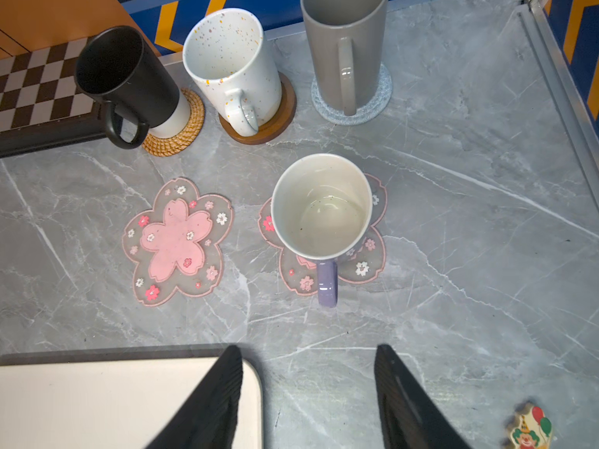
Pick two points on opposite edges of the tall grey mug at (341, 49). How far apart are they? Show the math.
Actual size: about 7.2 cm
Opposite edges: (310, 49), (381, 49)
Size in the image = 381 - 310 = 71 px
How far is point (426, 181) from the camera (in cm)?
29.9
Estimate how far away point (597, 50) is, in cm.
31.5
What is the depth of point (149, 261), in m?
0.334
